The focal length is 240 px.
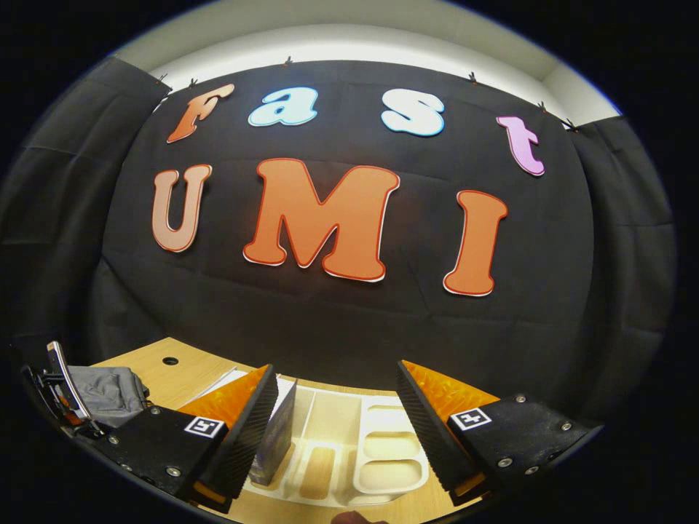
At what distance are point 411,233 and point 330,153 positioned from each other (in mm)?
288

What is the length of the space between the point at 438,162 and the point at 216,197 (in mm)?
581

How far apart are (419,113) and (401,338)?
26.68 inches

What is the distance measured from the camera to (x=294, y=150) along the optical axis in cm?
51.1

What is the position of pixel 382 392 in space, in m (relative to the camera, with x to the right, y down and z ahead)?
(0.107, 0.430, 0.578)

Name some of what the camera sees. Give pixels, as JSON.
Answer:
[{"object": "bookshelf", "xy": [362, 458]}]

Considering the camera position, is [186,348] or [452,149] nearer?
[452,149]

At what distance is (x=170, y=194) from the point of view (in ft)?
1.812

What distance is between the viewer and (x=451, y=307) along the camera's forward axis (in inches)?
20.77

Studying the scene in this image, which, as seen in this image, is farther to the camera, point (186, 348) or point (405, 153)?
point (186, 348)

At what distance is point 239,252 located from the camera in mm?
545

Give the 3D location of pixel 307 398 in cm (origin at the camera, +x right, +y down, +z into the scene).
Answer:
(-6.2, 24.9, 31.0)

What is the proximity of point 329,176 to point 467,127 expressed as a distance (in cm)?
43.0

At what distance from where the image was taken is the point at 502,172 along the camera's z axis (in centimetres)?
48.4

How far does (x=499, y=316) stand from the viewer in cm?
52.1

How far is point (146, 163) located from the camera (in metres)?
0.559

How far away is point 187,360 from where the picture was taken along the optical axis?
0.537 metres
